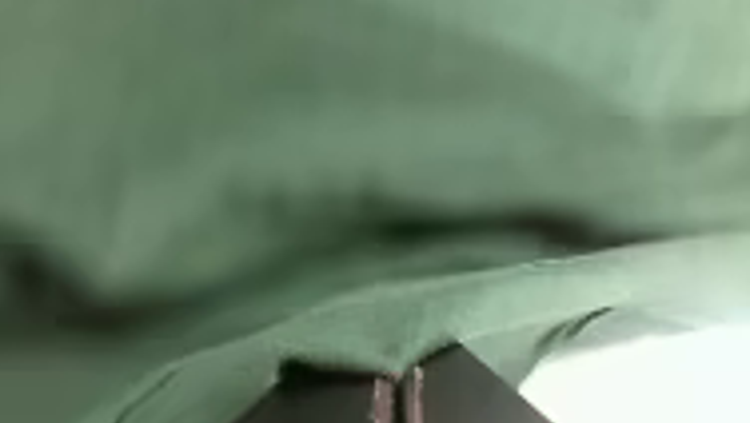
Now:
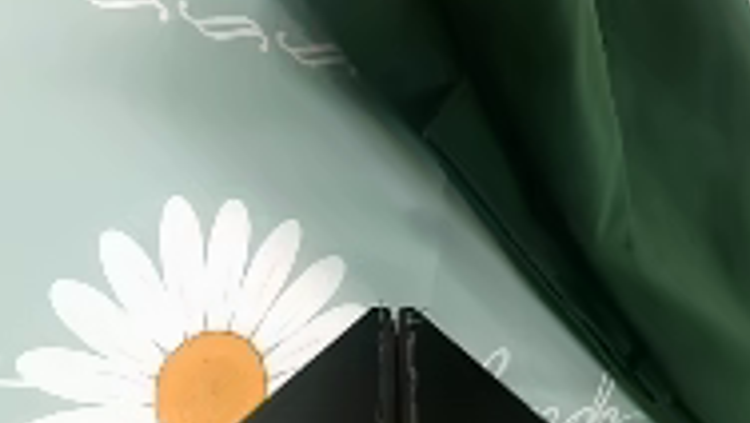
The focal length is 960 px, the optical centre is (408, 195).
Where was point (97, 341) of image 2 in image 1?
out of view
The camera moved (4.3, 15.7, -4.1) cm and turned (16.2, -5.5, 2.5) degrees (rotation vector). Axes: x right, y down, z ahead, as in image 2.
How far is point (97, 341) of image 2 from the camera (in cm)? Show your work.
Same point in image 1: out of view, so can't triangulate
Depth: about 27.3 cm
